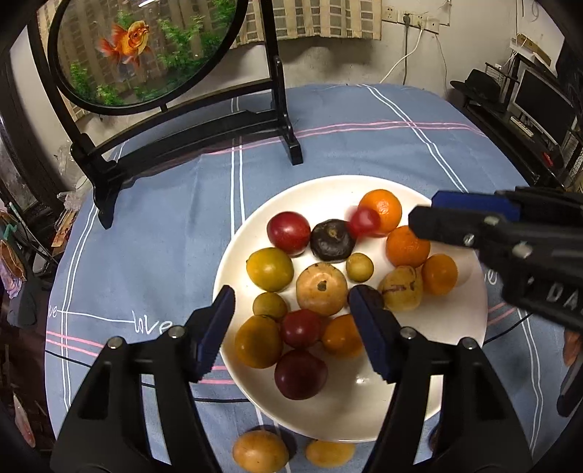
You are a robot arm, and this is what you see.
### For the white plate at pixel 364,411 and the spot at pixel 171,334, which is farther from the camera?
white plate at pixel 364,411

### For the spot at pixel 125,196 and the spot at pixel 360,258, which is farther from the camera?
spot at pixel 125,196

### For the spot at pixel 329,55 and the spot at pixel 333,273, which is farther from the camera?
spot at pixel 329,55

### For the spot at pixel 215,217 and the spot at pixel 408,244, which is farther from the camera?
spot at pixel 215,217

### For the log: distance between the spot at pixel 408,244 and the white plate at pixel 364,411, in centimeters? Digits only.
14.9

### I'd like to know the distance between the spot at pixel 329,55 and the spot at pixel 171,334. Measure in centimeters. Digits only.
104.0

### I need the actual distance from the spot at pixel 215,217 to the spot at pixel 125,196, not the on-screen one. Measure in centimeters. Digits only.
21.3

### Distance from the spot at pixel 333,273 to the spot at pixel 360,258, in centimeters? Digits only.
3.1

